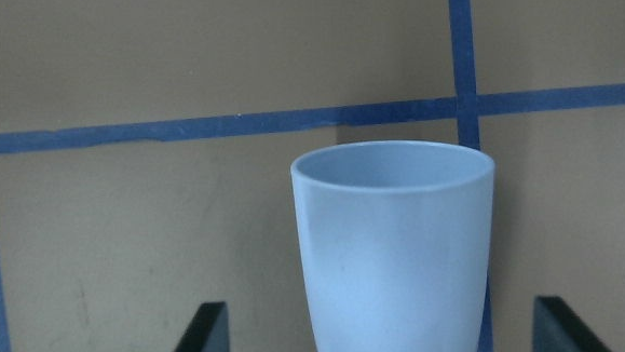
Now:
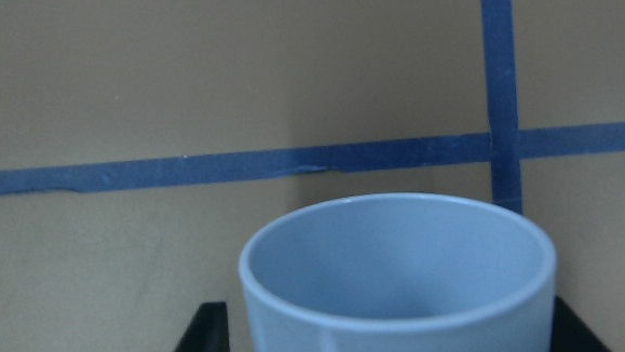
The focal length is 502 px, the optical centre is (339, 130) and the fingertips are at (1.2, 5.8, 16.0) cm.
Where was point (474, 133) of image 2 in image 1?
[445, 97]
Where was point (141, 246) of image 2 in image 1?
[206, 181]
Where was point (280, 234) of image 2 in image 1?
[312, 162]
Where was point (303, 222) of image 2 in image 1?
[328, 157]
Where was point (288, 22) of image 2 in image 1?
[312, 19]
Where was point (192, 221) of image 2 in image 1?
[243, 162]
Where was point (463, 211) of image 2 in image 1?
[437, 150]
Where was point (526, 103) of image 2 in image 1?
[481, 76]
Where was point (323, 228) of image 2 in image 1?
[342, 161]
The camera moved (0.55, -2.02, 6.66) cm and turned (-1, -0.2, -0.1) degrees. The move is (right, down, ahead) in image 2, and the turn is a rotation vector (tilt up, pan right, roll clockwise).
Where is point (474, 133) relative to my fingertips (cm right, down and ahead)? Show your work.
In image 1: (445, 97)
Lens distortion: small
With the camera's turn undone = (445, 97) rotated by (1, 0.2, 0.1) degrees = (447, 88)
Disparity in y = 88 - 133 = -45 px
Pixels from centre = 88 - 130 = -42 px
Depth = (focal length * move down - pixels from centre * move ahead) / disparity = (502 * (-2.02) - (-42) * 6.66) / (-45) = (-1014.04 - (-279.72)) / (-45) = -734.32 / (-45) = 16.3 cm
Right of the camera = (x - centre x) * depth / focal length = (474 - 339) * 16.3 / 502 = 4.4 cm
Down from the camera = (y - centre y) * depth / focal length = (133 - 130) * 16.3 / 502 = 0.1 cm
From the fingertips = (right, down, depth) - fingertips = (4.4, 0.1, 16.3) - (1.2, 5.8, 16.0) = (3.2, -5.7, 0.3) cm
Would closing now pinch that exact spot? no
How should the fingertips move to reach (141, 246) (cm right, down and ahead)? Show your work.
In image 1: (206, 181)
Lens distortion: small
With the camera's turn undone = (206, 181) rotated by (1, 0.2, 0.1) degrees = (208, 172)
Disparity in y = 172 - 246 = -74 px
Pixels from centre = 172 - 130 = 42 px
Depth = (focal length * move down - pixels from centre * move ahead) / disparity = (502 * (-2.02) - 42 * 6.66) / (-74) = (-1014.04 - 279.72) / (-74) = -1293.76 / (-74) = 17.5 cm
Right of the camera = (x - centre x) * depth / focal length = (141 - 339) * 17.5 / 502 = -6.9 cm
Down from the camera = (y - centre y) * depth / focal length = (246 - 130) * 17.5 / 502 = 4.0 cm
From the fingertips = (right, down, depth) - fingertips = (-6.9, 4.0, 17.5) - (1.2, 5.8, 16.0) = (-8.1, -1.8, 1.5) cm
Would closing now pinch that exact spot? no
